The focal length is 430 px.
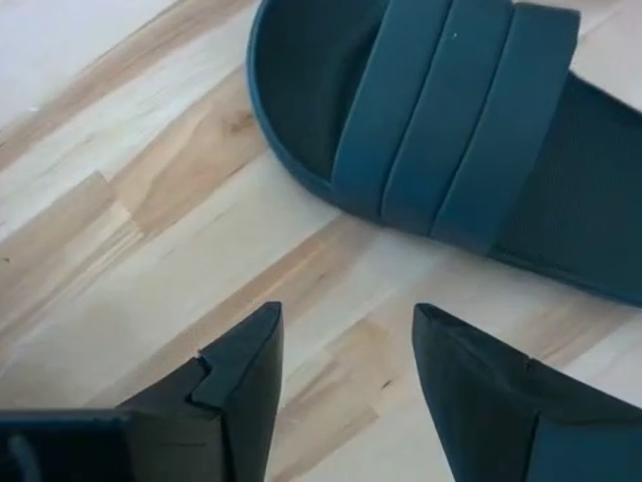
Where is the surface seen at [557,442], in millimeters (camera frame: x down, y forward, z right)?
(25, 54, 30)

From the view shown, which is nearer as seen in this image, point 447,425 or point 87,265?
point 447,425

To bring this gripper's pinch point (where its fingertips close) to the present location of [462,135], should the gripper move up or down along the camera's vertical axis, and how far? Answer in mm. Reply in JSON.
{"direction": "up", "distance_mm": 57}

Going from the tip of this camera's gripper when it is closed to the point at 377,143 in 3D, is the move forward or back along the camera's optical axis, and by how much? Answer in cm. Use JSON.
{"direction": "forward", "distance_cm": 5.0}

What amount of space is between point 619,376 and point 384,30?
20.5 cm

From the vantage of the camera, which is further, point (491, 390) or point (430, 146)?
point (430, 146)

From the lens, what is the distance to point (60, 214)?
0.21 metres

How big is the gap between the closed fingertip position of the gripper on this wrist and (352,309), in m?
0.11

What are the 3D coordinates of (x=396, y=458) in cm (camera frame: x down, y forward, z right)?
(11.0, 21.7, 3.8)

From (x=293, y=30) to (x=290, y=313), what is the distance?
0.13 metres

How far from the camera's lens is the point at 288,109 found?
18.8 cm

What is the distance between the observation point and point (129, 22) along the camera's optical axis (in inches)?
8.20

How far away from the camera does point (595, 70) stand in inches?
8.61

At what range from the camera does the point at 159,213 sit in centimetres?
21.0

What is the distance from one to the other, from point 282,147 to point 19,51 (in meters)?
0.14

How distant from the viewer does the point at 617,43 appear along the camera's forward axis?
0.22 m

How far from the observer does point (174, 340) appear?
0.697ft

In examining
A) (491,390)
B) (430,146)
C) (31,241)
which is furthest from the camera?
(31,241)

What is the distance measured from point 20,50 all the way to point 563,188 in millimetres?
265

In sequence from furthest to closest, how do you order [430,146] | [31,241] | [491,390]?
[31,241] > [430,146] > [491,390]

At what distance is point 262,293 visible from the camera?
0.701ft

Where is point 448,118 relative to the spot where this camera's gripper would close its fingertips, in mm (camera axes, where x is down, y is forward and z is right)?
(-63, 44, 37)

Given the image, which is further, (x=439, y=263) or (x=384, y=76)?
(x=439, y=263)

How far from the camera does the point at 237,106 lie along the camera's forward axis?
0.21 meters

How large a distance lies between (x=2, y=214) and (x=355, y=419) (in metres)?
0.20

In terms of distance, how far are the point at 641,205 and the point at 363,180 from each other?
0.13 meters

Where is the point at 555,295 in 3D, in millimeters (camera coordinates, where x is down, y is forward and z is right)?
(27, 220, 118)
